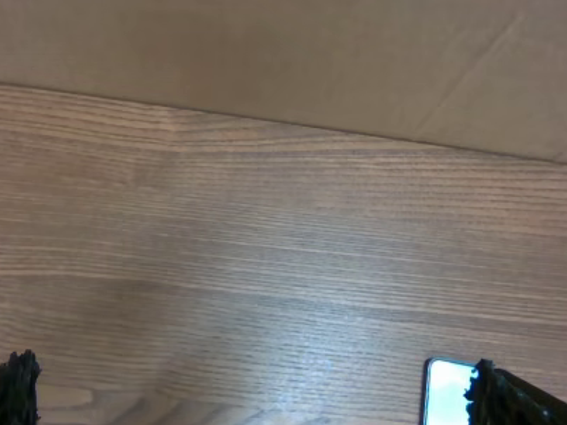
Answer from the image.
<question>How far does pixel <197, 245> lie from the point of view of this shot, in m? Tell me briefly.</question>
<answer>0.392 m from the camera.</answer>
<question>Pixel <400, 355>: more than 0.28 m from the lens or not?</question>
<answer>yes</answer>
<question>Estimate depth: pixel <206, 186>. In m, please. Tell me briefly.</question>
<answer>Maybe 0.410 m.</answer>
